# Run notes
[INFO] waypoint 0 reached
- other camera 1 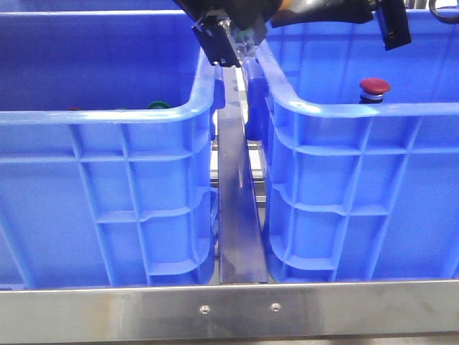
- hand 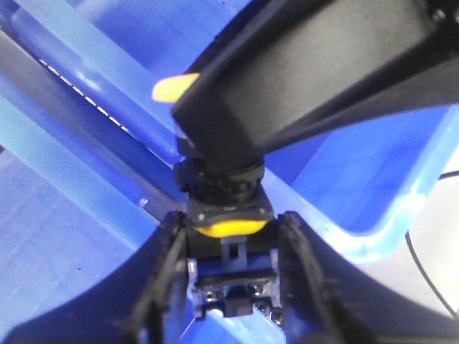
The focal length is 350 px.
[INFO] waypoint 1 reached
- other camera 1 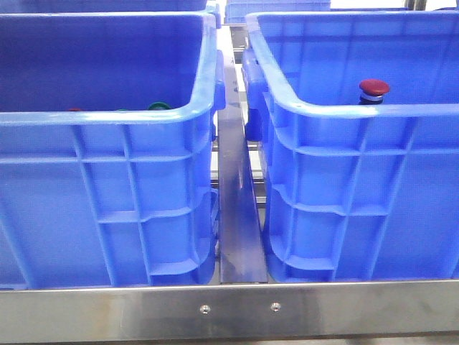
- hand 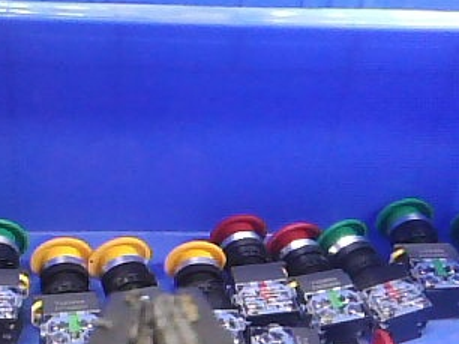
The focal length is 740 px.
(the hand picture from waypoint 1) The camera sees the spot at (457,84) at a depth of 468 mm.
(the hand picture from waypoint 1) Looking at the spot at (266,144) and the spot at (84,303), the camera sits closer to the spot at (84,303).
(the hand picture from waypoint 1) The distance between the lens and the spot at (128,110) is 438 mm.
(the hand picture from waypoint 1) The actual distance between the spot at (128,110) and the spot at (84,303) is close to 117 mm.
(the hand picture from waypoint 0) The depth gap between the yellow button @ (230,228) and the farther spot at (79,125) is 83 mm.
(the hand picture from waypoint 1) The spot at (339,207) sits 506 mm from the camera.
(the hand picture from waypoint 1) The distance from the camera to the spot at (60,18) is 401 mm.
